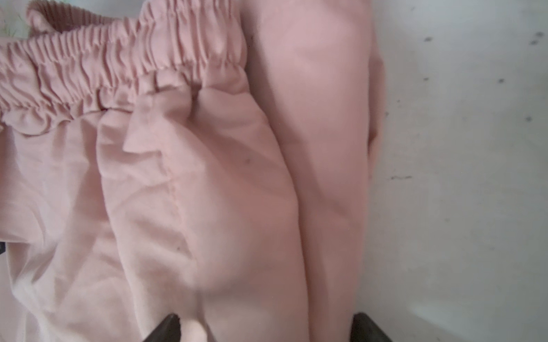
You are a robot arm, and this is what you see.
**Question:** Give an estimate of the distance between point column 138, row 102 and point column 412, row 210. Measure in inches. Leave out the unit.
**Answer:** 4.8

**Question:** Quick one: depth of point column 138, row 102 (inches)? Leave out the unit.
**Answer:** 4.0

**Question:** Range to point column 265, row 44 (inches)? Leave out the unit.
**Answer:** 3.8

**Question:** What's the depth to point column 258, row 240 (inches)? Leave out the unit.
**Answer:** 3.5

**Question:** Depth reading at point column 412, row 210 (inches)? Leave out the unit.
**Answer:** 3.8

